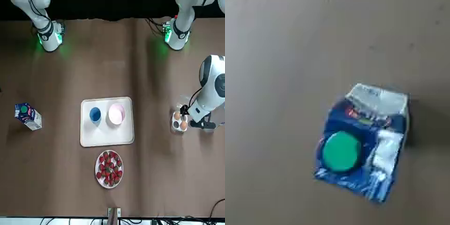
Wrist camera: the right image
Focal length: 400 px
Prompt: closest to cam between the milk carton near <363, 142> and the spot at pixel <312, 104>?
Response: milk carton near <363, 142>

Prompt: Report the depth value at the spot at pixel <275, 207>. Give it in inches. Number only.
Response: 23

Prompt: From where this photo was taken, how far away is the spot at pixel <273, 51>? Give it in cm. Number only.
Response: 55

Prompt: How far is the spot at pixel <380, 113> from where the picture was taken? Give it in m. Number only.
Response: 0.41

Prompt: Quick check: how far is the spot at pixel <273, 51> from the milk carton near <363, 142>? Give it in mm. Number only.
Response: 253

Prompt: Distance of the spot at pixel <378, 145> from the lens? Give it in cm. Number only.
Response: 35

